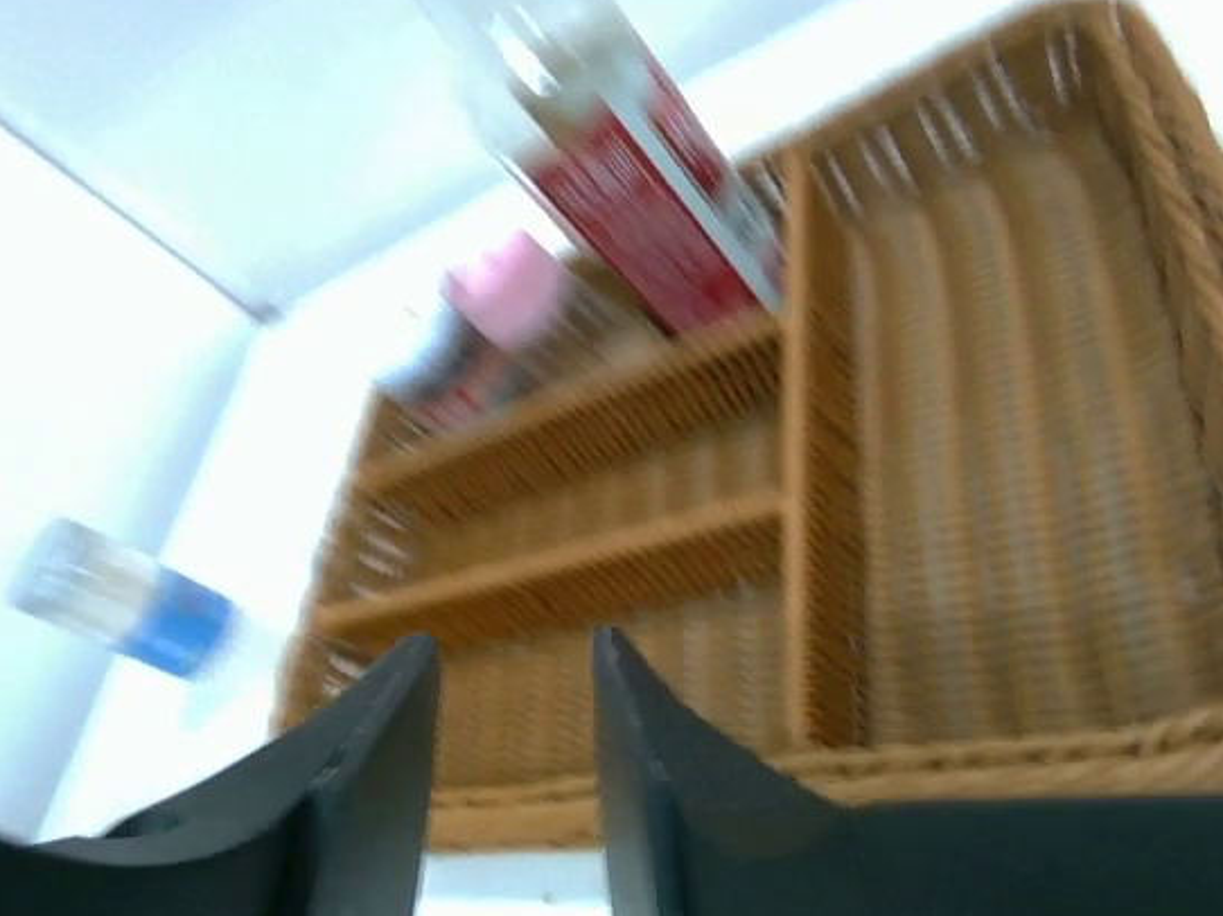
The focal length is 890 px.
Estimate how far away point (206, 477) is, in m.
0.826
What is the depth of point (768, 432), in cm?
38.0
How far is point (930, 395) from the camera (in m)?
0.330
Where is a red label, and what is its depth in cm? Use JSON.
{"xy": [608, 188], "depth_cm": 30.3}
